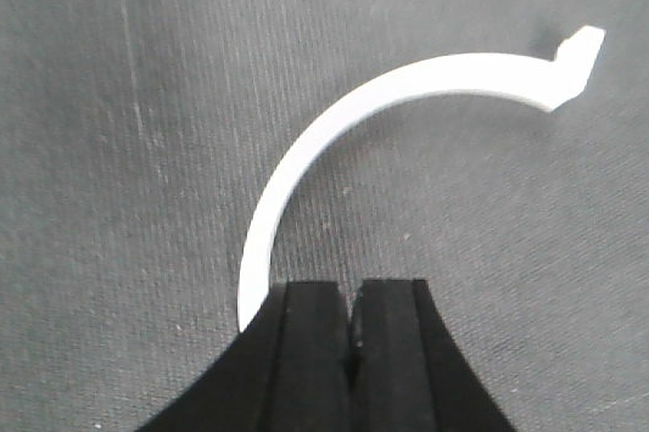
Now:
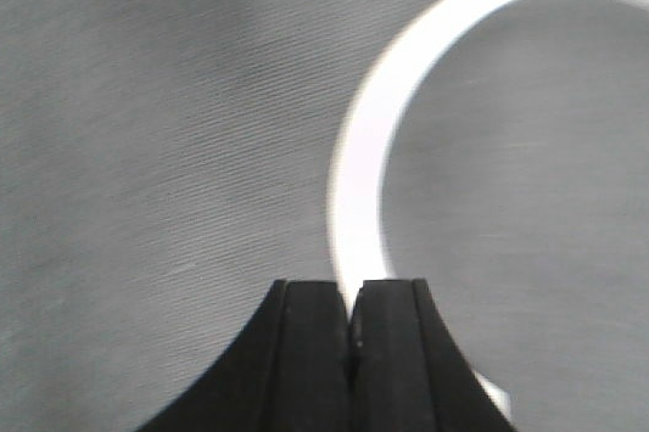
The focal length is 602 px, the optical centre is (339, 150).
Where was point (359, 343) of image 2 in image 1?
on the gripper
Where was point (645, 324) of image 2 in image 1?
[532, 375]
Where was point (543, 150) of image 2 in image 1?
[403, 236]
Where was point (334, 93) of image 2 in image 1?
[210, 225]
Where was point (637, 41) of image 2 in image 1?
[455, 130]
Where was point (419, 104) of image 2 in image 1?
[287, 218]
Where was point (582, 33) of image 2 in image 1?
[409, 132]
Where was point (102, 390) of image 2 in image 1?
out of view
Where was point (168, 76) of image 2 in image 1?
[54, 241]
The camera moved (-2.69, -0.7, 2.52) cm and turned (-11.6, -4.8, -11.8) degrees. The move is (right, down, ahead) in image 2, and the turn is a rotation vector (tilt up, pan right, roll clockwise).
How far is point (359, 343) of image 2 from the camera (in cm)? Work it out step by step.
Same point in image 1: it moves with the camera, so can't triangulate
Estimated depth ≈ 9.0 cm
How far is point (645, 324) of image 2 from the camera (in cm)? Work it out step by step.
Same point in image 1: (532, 375)
Lens distortion: small
Without the rotation = (532, 375) rotated by (11.6, 4.8, 11.8) degrees = (539, 287)
Parallax in x = 539 - 645 = -106 px
Pixels from centre = 539 - 339 = 200 px
Depth = (focal length × move right - pixels from centre × move ahead) / parallax = (602 × (-2.69) - 200 × 2.52) / (-106) = (-1619.38 - 504) / (-106) = -2123.38 / (-106) = 20.0 cm
